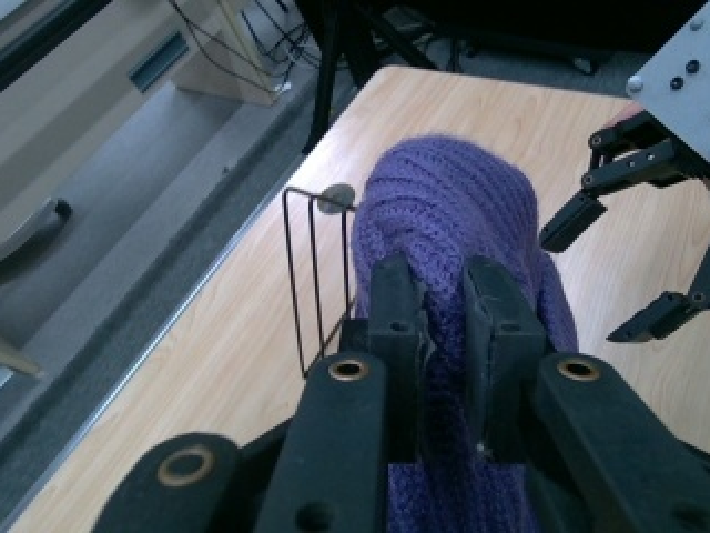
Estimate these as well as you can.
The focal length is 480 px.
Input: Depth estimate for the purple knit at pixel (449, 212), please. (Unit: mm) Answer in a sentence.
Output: The purple knit at pixel (449, 212) lies at roughly 114 millimeters from the camera.
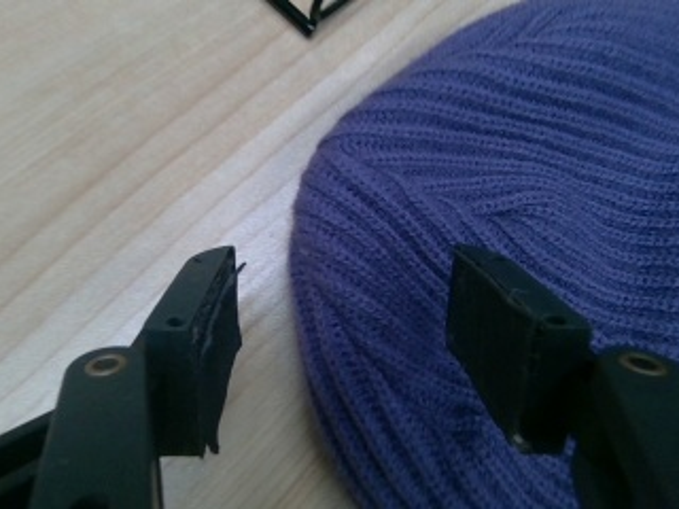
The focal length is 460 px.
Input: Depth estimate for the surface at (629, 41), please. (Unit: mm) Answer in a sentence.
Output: The surface at (629, 41) lies at roughly 149 millimeters from the camera.
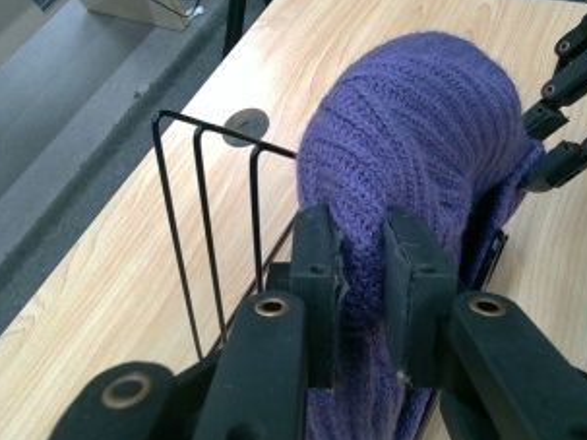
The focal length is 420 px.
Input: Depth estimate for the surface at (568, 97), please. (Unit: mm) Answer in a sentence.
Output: The surface at (568, 97) lies at roughly 214 millimeters from the camera.
